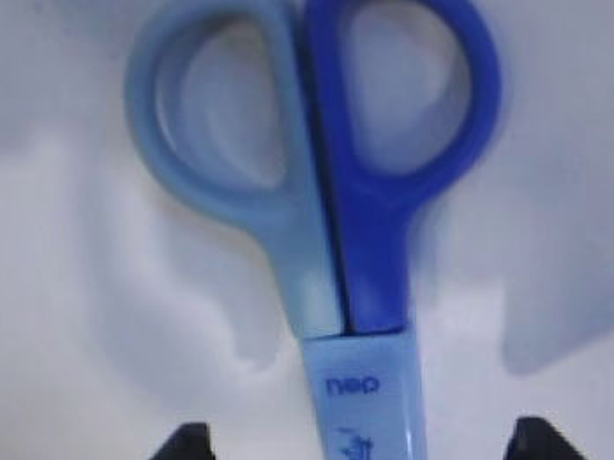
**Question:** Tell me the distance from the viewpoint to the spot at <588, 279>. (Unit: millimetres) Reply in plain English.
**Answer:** Along the camera's viewing axis, the spot at <588, 279> is 134 millimetres out.

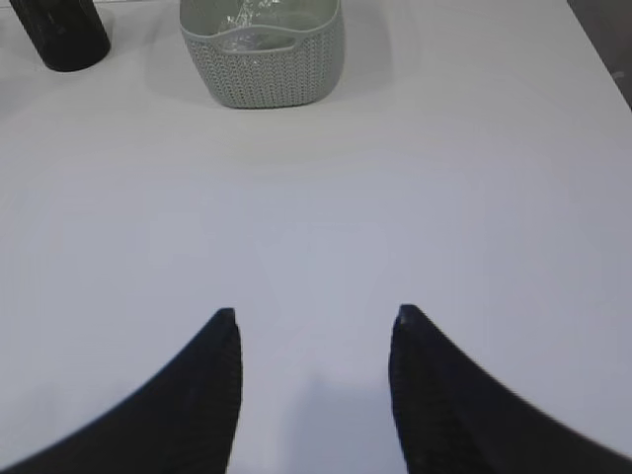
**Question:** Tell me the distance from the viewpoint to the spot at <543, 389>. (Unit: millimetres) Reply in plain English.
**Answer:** Along the camera's viewing axis, the spot at <543, 389> is 320 millimetres out.

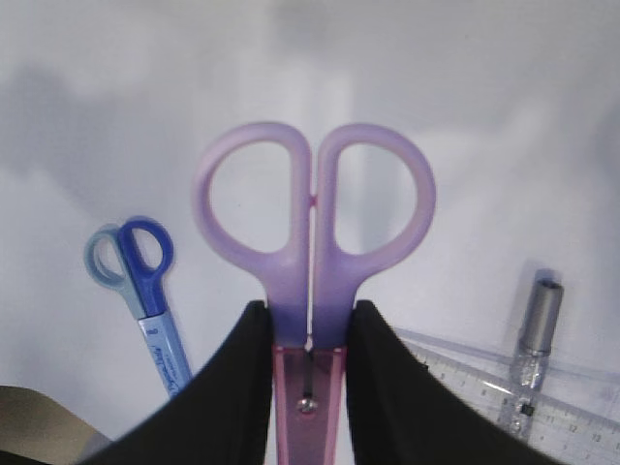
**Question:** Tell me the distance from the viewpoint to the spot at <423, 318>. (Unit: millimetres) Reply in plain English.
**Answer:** Along the camera's viewing axis, the spot at <423, 318> is 243 millimetres out.

